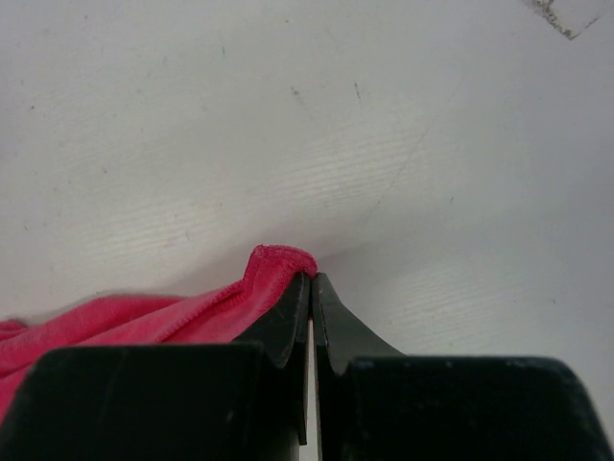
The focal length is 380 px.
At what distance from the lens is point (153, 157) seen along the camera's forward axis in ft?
0.901

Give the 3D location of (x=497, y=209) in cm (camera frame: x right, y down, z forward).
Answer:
(12.3, -1.8, 25.3)

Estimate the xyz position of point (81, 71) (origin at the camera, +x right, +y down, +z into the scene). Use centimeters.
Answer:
(-17.2, -12.1, 27.5)

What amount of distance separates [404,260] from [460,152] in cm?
8.2

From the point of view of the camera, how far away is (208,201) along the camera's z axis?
0.273 m

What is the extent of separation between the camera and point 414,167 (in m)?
0.256

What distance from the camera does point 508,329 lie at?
259mm

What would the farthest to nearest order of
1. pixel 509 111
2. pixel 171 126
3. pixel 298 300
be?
pixel 171 126 → pixel 509 111 → pixel 298 300

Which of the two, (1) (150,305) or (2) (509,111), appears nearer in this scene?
(2) (509,111)

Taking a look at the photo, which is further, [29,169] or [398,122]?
[29,169]

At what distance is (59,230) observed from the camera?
288 mm

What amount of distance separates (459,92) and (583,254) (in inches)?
5.37

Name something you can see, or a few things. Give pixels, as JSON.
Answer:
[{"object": "hem", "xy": [279, 262]}]

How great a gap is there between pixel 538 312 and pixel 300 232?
17.3 cm

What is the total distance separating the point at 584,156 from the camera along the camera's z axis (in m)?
0.244

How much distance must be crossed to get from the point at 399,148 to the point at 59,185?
0.836ft

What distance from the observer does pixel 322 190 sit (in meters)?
0.264

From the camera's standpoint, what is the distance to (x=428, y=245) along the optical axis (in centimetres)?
26.0
